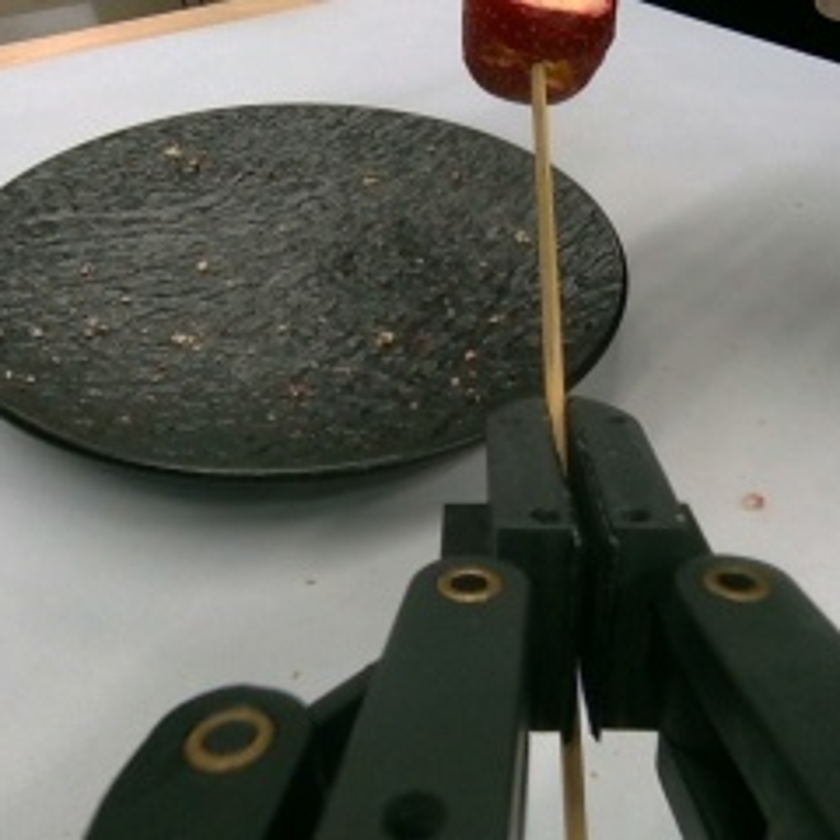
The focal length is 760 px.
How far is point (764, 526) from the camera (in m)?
0.201
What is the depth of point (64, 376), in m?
0.197
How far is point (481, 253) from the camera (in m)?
0.265
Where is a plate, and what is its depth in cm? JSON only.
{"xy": [236, 295], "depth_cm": 24.1}
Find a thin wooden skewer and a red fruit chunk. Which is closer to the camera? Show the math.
Thin wooden skewer: at (572, 799), depth ~ 8.7 cm
Red fruit chunk: at (561, 40), depth ~ 16.5 cm
Compare the depths: 8.7 < 16.5
Answer: thin wooden skewer
